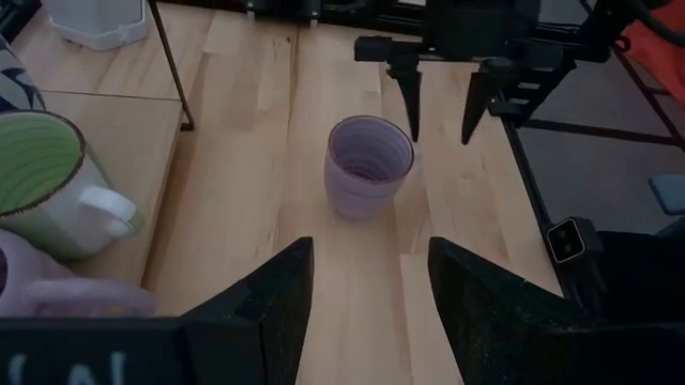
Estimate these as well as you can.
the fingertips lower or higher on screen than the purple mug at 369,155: Lower
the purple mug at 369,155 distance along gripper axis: 0.292 m
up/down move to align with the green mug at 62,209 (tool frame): Down: 0.031 m
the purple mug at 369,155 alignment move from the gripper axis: Right: 0.017 m, down: 0.037 m
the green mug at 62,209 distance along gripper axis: 0.114 m
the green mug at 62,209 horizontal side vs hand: Left
